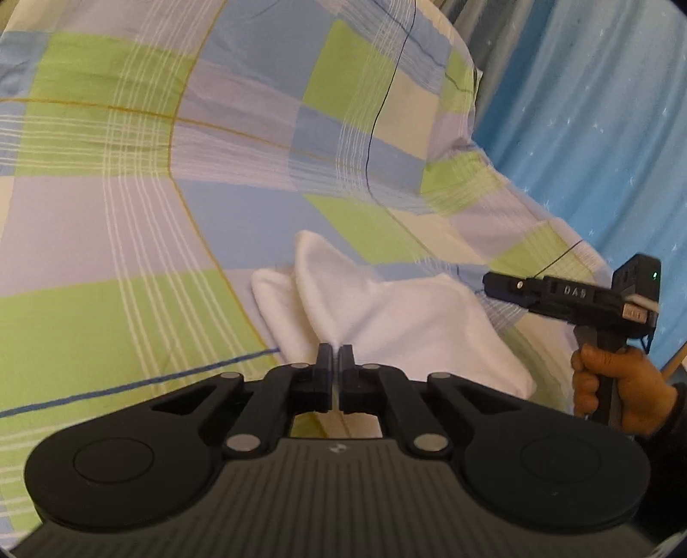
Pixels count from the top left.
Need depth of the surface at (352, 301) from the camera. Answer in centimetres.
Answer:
Approx. 22.1 centimetres.
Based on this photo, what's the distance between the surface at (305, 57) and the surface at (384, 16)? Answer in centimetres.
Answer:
Approx. 18.8 centimetres.
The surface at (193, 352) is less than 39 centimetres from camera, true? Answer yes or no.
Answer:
Yes.
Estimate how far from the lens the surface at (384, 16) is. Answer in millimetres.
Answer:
Approx. 405 millimetres.
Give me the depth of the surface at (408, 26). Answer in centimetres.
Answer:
Approx. 45.3 centimetres.
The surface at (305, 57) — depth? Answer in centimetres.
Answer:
Approx. 36.3 centimetres.
